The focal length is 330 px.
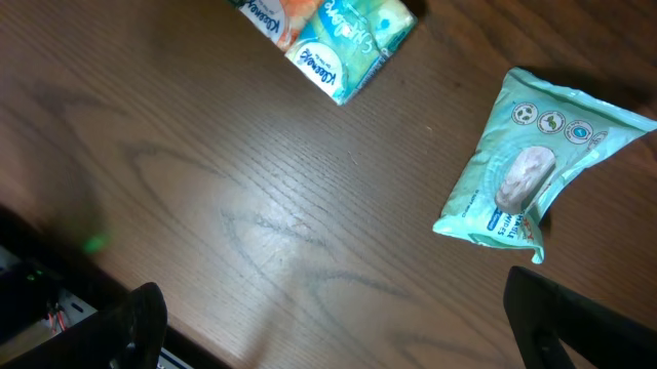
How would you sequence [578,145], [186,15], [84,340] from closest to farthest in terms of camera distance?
1. [84,340]
2. [578,145]
3. [186,15]

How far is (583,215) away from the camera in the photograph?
0.776 feet

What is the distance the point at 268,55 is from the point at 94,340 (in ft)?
0.746

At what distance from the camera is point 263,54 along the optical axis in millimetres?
254

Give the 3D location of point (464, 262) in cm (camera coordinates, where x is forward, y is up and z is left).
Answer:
(26.6, -6.4, -11.1)

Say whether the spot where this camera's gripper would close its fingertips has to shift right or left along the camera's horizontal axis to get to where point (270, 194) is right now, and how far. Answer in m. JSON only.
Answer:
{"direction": "left", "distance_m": 0.047}

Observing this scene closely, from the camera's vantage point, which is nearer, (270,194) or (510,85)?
(510,85)

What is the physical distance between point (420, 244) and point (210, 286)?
20.9 cm

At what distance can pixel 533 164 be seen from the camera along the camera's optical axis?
0.205 meters

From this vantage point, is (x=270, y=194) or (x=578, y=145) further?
(x=270, y=194)

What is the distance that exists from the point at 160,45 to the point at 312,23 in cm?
13.9

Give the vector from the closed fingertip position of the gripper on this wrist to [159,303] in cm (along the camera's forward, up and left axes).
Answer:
(-0.2, 0.1, 4.6)

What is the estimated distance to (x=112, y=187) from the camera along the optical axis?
1.066 feet

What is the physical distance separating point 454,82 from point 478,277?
154 mm

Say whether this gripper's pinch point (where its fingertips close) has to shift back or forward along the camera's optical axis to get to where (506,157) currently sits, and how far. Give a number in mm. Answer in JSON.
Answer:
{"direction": "forward", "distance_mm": 116}

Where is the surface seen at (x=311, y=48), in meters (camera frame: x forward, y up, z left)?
(0.218, 0.088, 0.009)

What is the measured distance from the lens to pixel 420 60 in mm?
232

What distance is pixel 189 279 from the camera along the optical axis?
33.7 centimetres

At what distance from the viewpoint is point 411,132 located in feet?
0.808

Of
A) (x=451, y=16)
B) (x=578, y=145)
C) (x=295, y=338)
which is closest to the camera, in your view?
(x=578, y=145)

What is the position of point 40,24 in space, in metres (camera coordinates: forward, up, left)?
(0.290, 0.140, 0.250)

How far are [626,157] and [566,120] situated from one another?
0.216 feet

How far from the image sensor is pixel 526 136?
205 millimetres

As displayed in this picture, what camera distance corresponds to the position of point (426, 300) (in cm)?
28.4

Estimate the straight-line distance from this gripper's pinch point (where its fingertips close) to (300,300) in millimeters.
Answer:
233

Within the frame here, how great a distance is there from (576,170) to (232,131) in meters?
0.248
